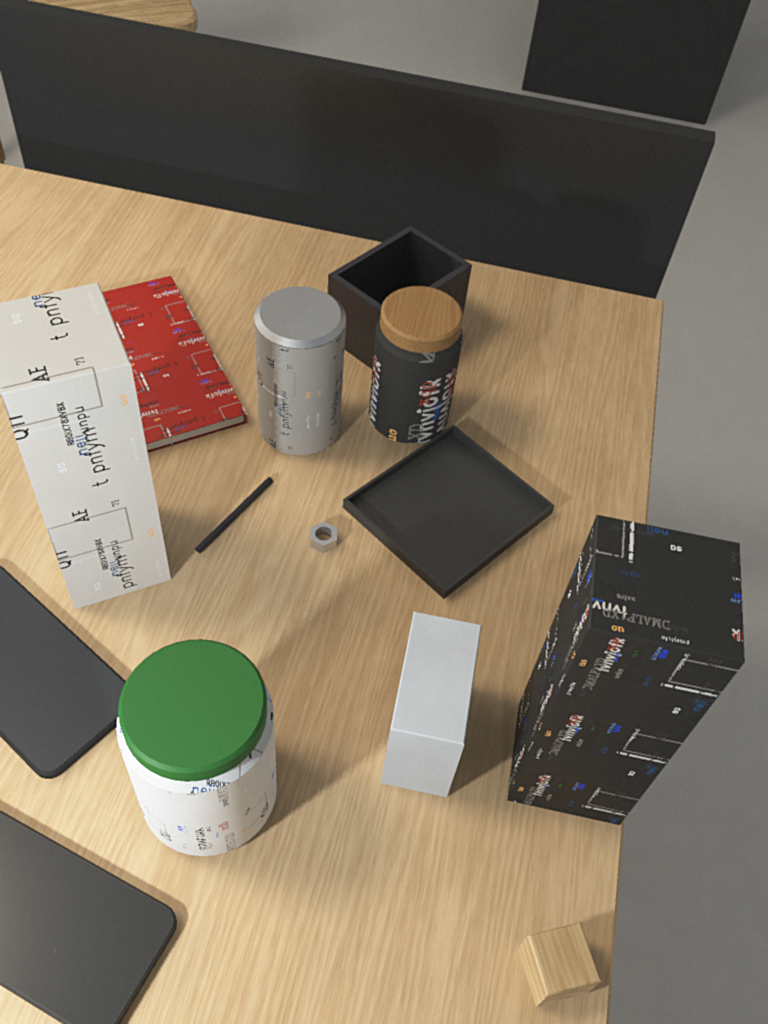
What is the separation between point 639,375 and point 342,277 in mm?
276

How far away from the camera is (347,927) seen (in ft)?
1.79

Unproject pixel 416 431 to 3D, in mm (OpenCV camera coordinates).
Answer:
(26, -64, 757)

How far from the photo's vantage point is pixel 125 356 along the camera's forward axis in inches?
20.30

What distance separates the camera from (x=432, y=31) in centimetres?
272.4

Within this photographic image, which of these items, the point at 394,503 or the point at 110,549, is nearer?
the point at 110,549

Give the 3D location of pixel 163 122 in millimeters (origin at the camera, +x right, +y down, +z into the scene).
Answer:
(-235, -415, 1014)

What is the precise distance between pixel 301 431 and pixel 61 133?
56.4cm

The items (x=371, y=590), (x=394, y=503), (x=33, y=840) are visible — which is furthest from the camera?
(x=394, y=503)

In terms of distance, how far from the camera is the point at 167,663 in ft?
1.65

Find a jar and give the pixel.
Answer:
(415, 364)

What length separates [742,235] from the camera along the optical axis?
2.23m

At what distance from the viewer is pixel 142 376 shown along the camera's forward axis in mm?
784

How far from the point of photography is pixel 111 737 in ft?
1.98

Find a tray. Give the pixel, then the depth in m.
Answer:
[448, 509], 0.733 m

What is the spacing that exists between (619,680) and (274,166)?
75.9 centimetres

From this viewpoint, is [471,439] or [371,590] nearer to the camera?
[371,590]

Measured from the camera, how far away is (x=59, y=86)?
3.312 ft

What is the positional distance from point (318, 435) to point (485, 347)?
0.20m
